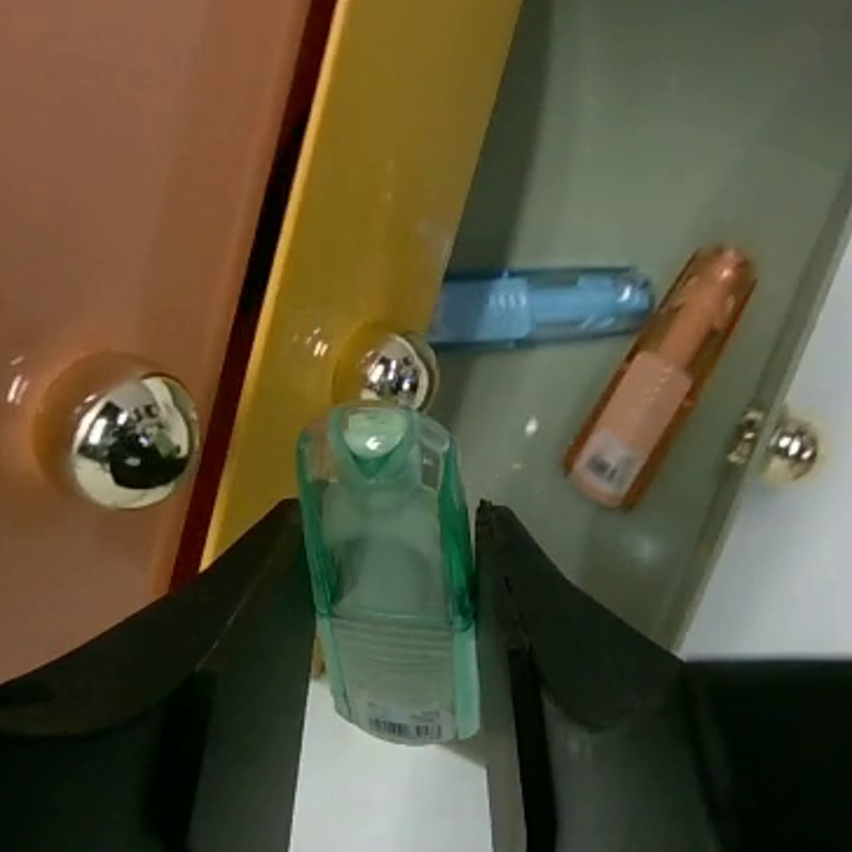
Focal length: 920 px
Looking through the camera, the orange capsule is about 28.0 cm away.
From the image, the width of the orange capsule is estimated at 2.4 cm.
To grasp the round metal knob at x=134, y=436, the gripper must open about 1.7 cm.
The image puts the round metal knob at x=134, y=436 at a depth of 12.7 cm.
